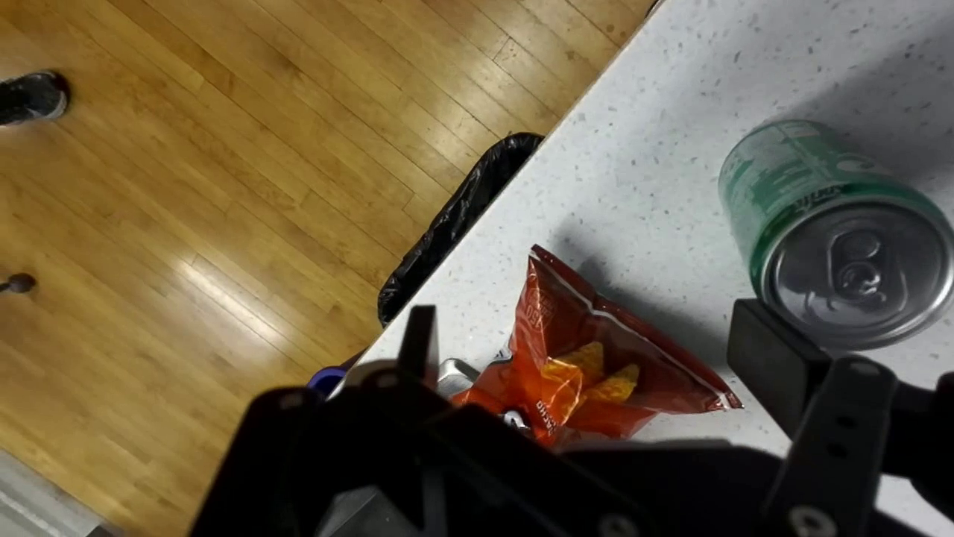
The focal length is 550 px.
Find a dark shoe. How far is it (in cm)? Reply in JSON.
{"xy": [33, 97], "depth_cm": 122.9}
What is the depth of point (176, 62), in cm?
117.9
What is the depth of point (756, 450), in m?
0.097
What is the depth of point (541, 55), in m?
1.004
